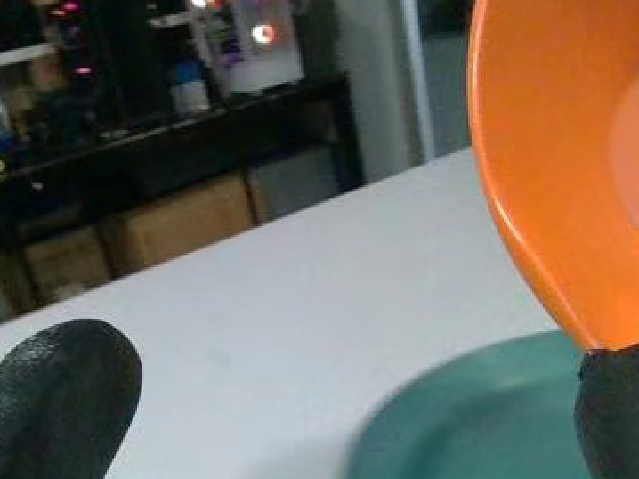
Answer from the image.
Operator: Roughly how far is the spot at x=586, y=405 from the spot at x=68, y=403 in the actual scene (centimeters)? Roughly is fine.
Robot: 7 cm
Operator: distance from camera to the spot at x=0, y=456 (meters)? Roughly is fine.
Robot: 0.06 m
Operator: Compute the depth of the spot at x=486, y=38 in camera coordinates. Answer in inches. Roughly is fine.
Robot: 8 in
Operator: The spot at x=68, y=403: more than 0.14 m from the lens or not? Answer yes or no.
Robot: no
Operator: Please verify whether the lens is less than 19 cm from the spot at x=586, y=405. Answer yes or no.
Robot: yes
